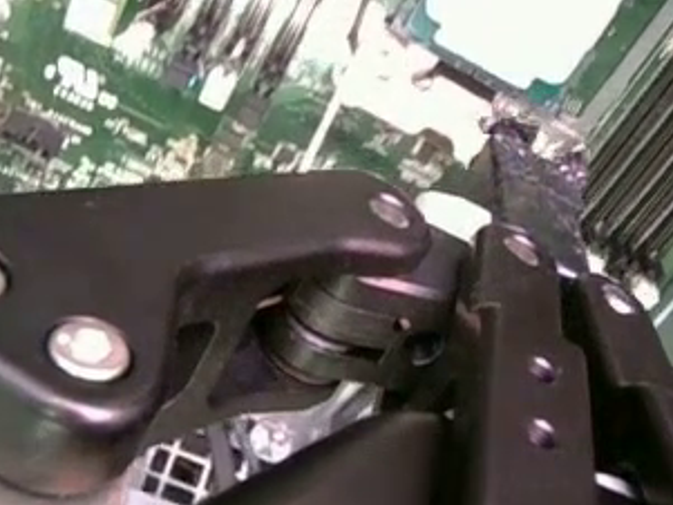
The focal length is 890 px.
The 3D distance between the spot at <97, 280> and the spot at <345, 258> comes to 32 mm.
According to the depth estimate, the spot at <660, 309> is 269 mm from the camera.
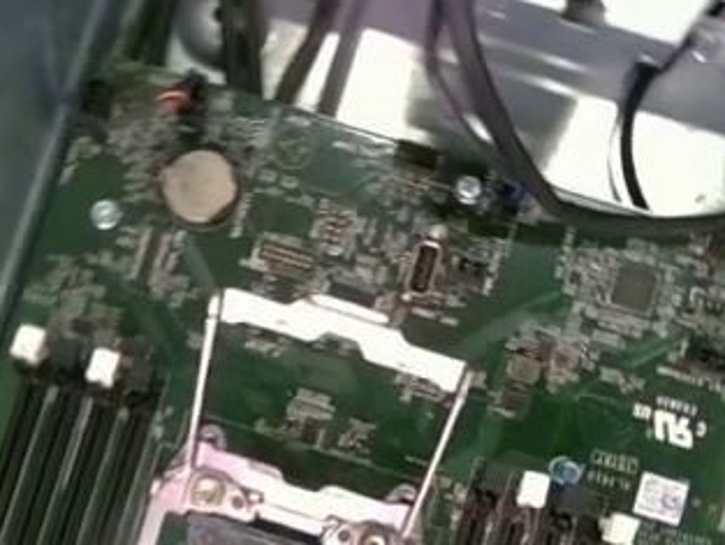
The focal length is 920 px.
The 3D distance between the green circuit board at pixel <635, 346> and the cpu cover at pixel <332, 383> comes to 84 mm.
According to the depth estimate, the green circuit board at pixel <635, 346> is 253 mm from the camera.
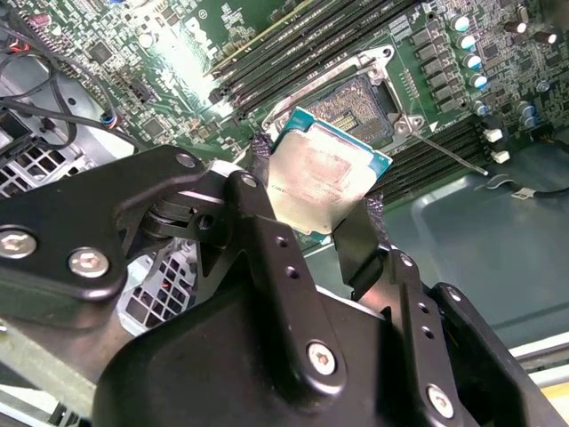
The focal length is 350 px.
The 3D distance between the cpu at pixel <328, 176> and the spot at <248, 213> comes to 56 mm.
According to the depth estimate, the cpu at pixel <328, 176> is 142 mm from the camera.
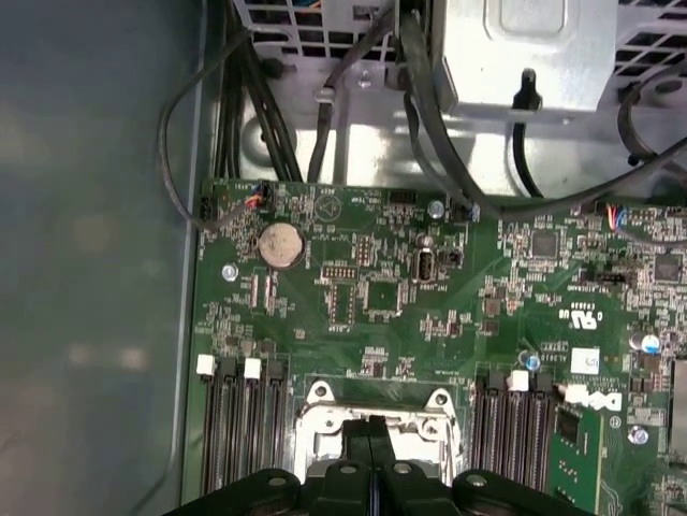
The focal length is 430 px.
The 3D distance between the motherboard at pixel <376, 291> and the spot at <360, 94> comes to 100 mm.
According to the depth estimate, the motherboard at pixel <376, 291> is 199 mm from the camera.
